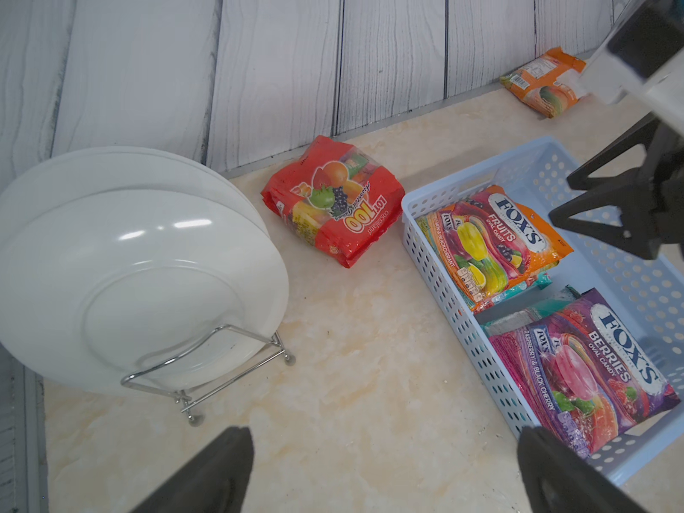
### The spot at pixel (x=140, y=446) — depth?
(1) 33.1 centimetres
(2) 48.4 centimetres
1

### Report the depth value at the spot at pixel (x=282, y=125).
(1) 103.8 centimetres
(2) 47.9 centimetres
2

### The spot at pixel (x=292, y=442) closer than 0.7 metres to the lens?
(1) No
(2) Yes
2

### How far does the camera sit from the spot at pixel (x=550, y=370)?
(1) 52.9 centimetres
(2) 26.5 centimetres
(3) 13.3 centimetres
2

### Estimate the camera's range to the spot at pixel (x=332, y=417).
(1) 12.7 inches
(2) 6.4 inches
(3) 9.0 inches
1

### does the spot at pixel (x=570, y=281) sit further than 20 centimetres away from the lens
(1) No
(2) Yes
2

